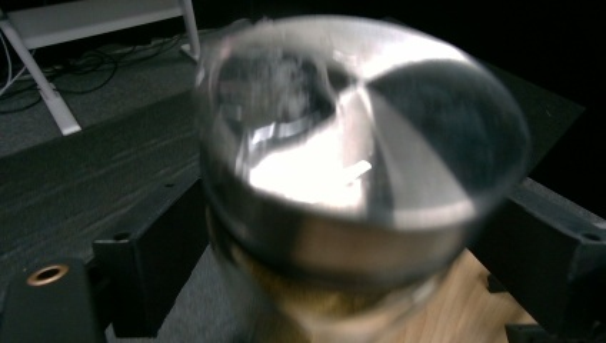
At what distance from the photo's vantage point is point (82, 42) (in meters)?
2.86

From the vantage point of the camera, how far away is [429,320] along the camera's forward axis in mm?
350

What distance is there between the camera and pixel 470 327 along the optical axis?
0.34 m

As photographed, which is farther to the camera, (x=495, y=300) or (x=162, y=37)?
(x=162, y=37)

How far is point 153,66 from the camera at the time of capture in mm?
2841

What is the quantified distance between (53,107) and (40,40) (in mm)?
475

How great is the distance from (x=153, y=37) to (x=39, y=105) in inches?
48.24

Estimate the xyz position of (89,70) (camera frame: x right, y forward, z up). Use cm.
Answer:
(-188.5, 272.5, 89.2)

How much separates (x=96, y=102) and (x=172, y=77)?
630 millimetres

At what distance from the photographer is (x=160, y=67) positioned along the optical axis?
283.7cm

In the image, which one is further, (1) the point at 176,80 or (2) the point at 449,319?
(1) the point at 176,80

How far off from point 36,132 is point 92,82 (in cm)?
67.1

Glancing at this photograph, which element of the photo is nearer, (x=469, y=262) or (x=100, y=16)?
(x=469, y=262)

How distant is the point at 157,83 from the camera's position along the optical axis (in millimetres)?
2665

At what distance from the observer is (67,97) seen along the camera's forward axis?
245.5cm

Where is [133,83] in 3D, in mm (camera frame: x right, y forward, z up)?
(-1443, 2643, 752)

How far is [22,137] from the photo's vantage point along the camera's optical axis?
2.12m
